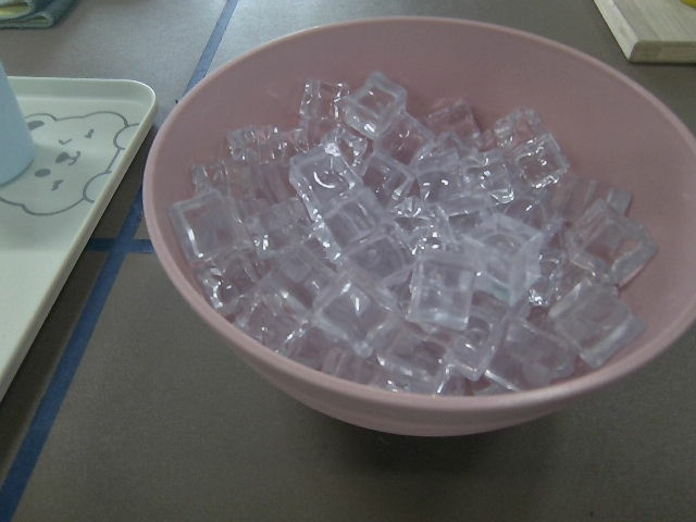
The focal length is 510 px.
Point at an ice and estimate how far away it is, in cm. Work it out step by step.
Position in the image: (375, 103)
Edge pixels: (352, 126), (395, 83)
Size in pixels = sqrt((395 - 352)^2 + (126 - 83)^2) = 61 px
Real size: about 3.1 cm
Distance = focal length * real size / size in pixels = 510 * 3.1 / 61 = 25.9 cm
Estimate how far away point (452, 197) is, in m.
0.219
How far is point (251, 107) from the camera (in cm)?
23.6
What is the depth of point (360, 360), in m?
0.168
